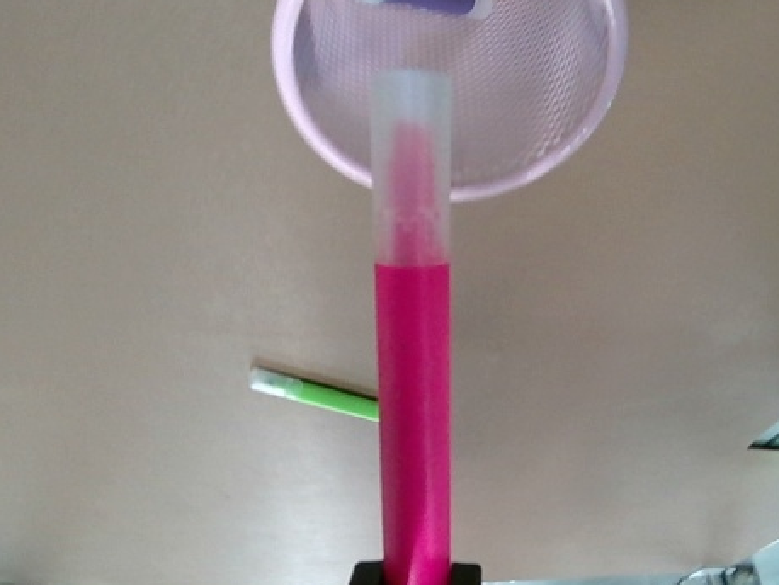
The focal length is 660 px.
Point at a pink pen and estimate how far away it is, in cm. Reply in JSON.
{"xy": [410, 124], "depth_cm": 11.6}
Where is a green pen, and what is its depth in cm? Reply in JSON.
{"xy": [274, 383], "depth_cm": 46.8}
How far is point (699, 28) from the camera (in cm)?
26.1
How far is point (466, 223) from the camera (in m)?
0.35
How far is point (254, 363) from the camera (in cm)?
45.8
